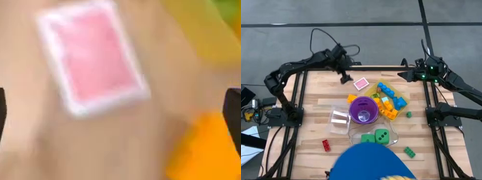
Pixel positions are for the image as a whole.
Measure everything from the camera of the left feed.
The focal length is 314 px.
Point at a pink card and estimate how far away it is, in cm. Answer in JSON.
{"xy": [91, 54], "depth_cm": 26.0}
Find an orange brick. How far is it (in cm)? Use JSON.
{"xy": [210, 162], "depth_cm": 23.3}
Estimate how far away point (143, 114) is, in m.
0.270
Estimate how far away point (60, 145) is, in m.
0.254
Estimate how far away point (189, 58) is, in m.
0.289
